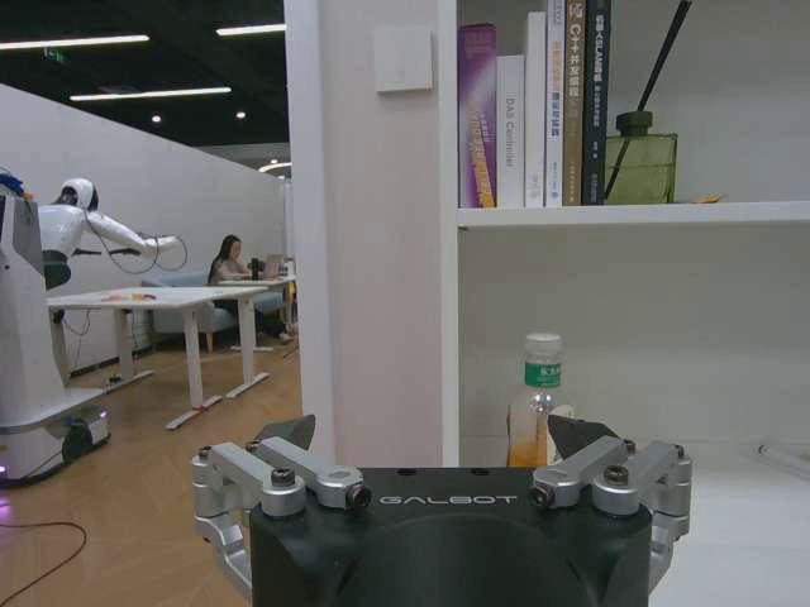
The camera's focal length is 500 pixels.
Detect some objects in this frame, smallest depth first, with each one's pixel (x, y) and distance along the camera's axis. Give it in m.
1. white table: [747, 544]; 0.501 m
2. book: [573, 52]; 0.531 m
3. book: [534, 39]; 0.534 m
4. book: [553, 129]; 0.546 m
5. book: [510, 68]; 0.546 m
6. book: [594, 178]; 0.547 m
7. book: [476, 43]; 0.548 m
8. plastic juice bottle: [541, 395]; 0.561 m
9. green glass bottle: [647, 173]; 0.599 m
10. white plastic object: [771, 450]; 0.699 m
11. white wall switch: [403, 60]; 0.737 m
12. white table: [185, 300]; 3.172 m
13. sofa: [211, 320]; 4.998 m
14. white table: [282, 281]; 5.202 m

